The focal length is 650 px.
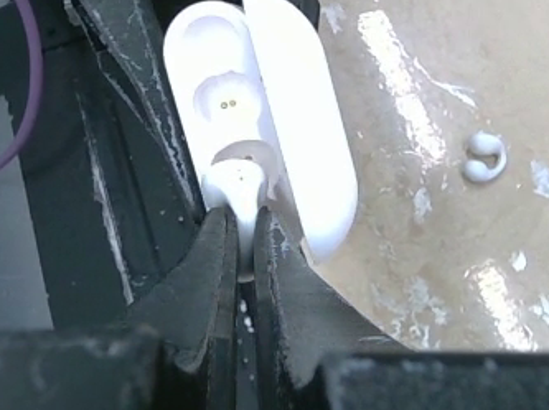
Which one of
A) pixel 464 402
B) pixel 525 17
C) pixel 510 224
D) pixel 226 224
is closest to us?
pixel 464 402

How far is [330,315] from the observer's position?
0.285 ft

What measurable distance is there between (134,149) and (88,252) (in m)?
0.07

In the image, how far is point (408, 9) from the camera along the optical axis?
1.300ft

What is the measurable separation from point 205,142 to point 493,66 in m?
0.28

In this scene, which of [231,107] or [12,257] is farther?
[12,257]

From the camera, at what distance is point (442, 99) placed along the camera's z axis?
38.0 centimetres

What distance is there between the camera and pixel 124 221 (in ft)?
1.27

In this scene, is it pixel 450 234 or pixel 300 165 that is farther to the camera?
pixel 450 234

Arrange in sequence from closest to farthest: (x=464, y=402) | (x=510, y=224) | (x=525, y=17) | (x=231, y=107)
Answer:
(x=464, y=402) → (x=231, y=107) → (x=510, y=224) → (x=525, y=17)

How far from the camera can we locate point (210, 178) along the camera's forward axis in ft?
0.49

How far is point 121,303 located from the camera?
37.5 cm

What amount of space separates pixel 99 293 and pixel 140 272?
1.06 inches

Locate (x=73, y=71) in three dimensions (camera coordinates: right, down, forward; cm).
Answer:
(-13.2, -8.7, 41.4)

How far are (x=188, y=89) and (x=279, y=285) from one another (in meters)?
0.07

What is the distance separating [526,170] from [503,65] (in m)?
0.07

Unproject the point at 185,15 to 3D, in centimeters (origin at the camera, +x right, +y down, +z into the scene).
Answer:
(-2.1, -4.6, 15.2)

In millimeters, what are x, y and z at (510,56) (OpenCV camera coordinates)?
(139, -88, 380)

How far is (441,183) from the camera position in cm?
37.0

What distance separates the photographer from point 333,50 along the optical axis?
0.40 m

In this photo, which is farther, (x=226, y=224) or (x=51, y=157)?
(x=51, y=157)

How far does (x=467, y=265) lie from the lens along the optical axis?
1.175ft

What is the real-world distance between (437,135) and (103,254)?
20.7 cm
